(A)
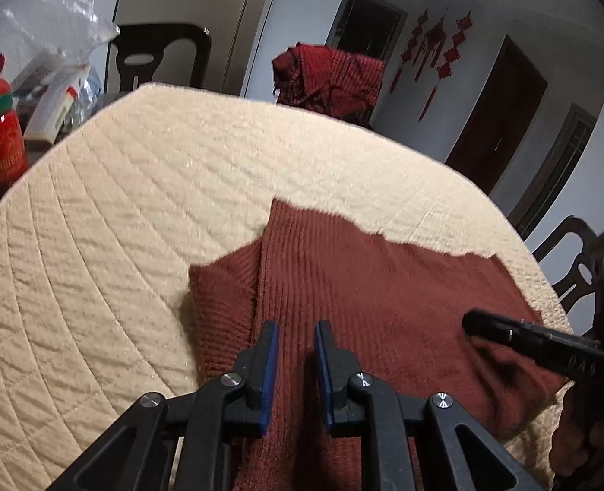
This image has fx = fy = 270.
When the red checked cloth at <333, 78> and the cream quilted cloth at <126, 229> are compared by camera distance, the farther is the red checked cloth.
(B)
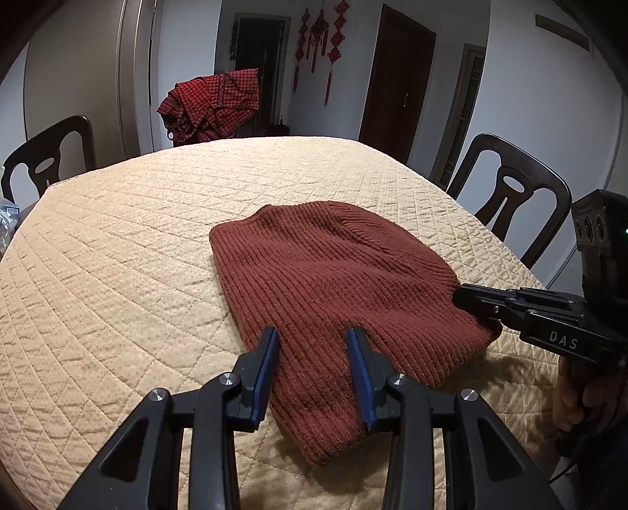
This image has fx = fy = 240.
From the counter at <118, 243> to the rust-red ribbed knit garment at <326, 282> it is 0.240 metres.
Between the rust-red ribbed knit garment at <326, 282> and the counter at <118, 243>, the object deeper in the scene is the counter.
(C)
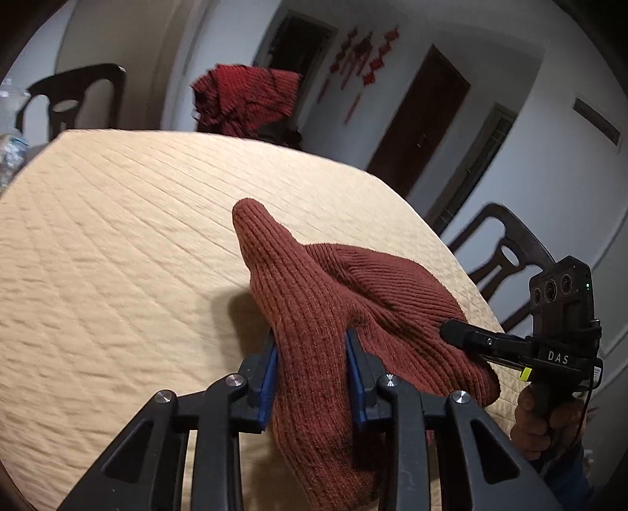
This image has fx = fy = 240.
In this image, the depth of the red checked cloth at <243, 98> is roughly 0.805 metres.
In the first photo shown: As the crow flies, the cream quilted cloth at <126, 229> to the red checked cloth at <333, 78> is 1.054 metres.
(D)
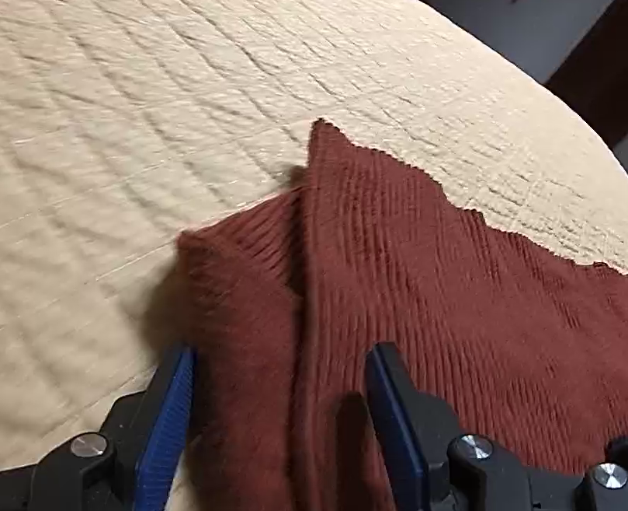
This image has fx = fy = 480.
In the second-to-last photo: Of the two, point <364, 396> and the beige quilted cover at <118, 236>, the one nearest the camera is point <364, 396>.
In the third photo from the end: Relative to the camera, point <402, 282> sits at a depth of 0.160 metres.
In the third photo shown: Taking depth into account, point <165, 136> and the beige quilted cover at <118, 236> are 0.327 metres apart.
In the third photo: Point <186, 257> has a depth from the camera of 0.205 metres.
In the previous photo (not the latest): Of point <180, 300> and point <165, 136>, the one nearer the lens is point <180, 300>.
